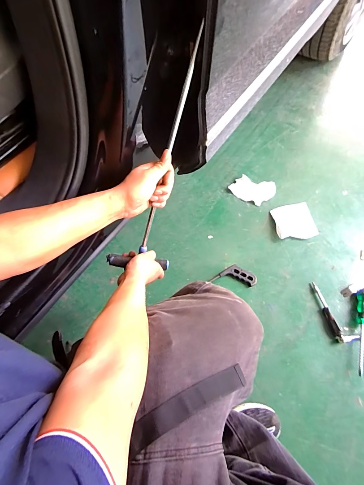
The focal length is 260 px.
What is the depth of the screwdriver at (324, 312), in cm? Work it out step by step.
Edges: (310, 282), (339, 339)
Physical size parallel to the image plane ~ 20.3 cm
Apparent size = sqrt((339 - 310)**2 + (339 - 282)**2) = 64 px
Depth = focal length * physical size / apparent size = 260 * 20.3 / 64 = 82.5 cm
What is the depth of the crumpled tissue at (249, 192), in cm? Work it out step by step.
Edges: (229, 185), (274, 196)
Physical size parallel to the image plane ~ 18.2 cm
Apparent size = sqrt((274 - 229)**2 + (196 - 185)**2) = 46 px
Depth = focal length * physical size / apparent size = 260 * 18.2 / 46 = 102.9 cm
